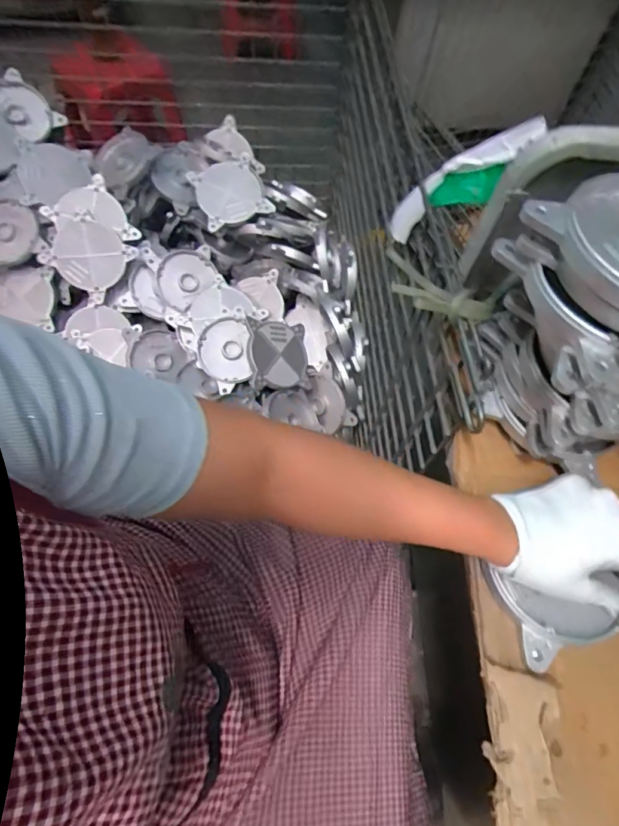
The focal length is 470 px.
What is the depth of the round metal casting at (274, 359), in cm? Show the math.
Endpoints: (277, 320), (277, 390)
Physical size ≈ 14.4 cm
Size in pixels = 390 - 320 = 70 px
Distance = focal length * physical size / size in pixels = 470 * 14.4 / 70 = 96.7 cm
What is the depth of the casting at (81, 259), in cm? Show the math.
Endpoints: (44, 253), (128, 254)
Physical size ≈ 16.9 cm
Size in pixels = sqrt((128 - 44)^2 + (254 - 253)^2) = 84 px
Distance = focal length * physical size / size in pixels = 470 * 16.9 / 84 = 94.6 cm
